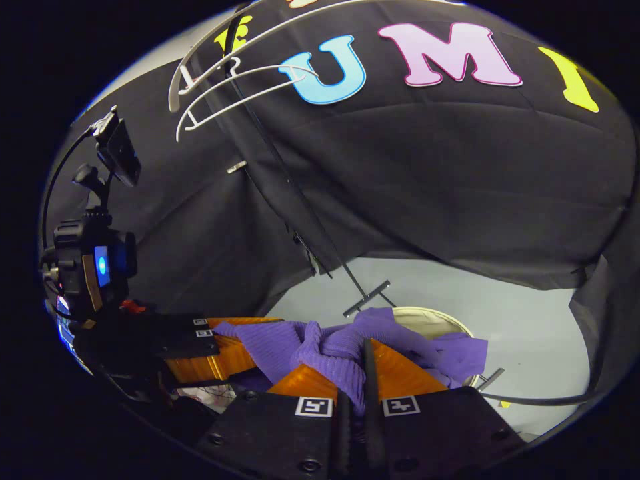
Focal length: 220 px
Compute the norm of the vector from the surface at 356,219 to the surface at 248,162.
60.9 cm.

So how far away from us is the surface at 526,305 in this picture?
50.4 cm.

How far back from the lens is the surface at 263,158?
90.8 cm.

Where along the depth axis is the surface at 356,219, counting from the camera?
89.3 cm.

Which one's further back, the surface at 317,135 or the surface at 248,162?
The surface at 248,162.

